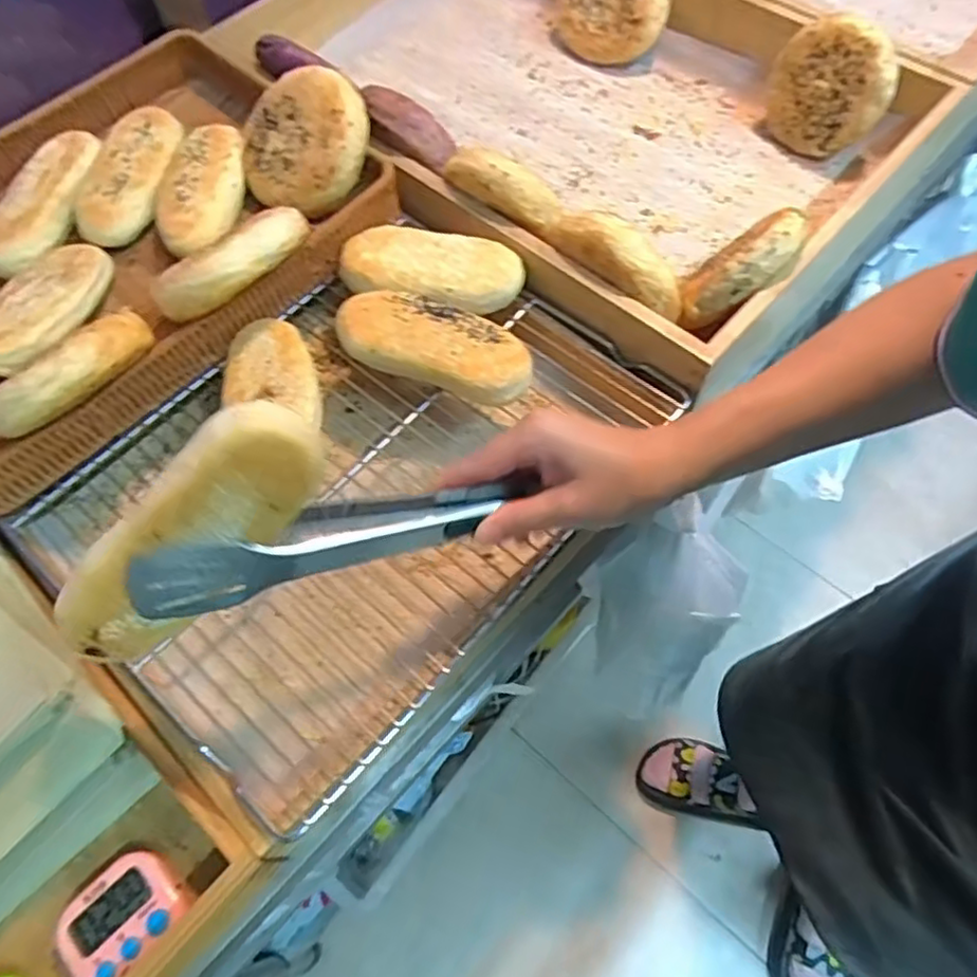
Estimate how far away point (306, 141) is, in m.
0.56
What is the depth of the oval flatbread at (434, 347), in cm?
51.9
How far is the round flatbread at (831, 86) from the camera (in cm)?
63.4
